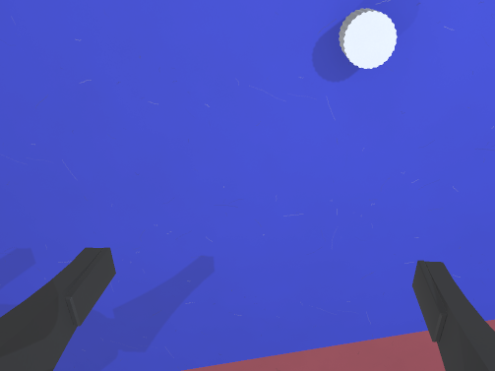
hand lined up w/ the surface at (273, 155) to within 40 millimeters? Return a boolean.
true

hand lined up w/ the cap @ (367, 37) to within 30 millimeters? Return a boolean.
false

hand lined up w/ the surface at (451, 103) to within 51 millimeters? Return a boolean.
false

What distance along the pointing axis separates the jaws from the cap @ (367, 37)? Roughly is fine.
Roughly 12 centimeters.

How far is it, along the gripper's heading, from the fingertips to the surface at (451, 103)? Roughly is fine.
Around 14 centimeters to go.

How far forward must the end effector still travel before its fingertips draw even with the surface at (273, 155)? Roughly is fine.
The surface at (273, 155) is 14 centimeters ahead.

